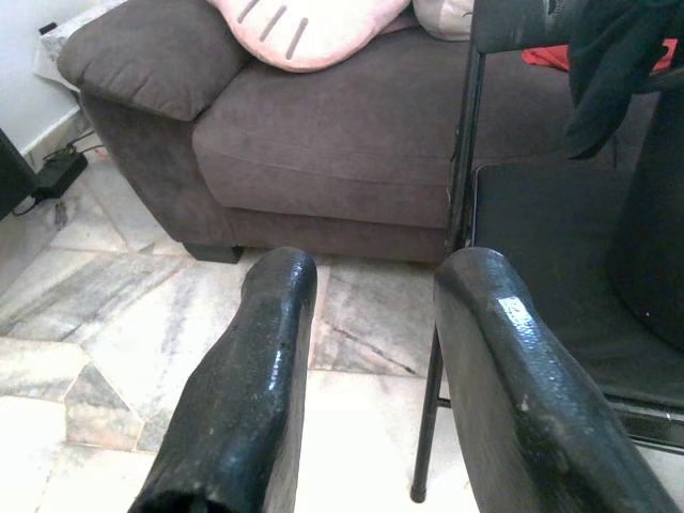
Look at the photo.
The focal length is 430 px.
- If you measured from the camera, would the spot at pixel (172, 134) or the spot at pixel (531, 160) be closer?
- the spot at pixel (531, 160)
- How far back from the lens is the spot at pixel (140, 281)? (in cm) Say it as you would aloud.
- one hundred two centimetres
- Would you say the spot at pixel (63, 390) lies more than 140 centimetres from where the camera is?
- no
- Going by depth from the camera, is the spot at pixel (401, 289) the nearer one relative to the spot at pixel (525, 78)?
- no
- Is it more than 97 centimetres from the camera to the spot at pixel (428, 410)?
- no
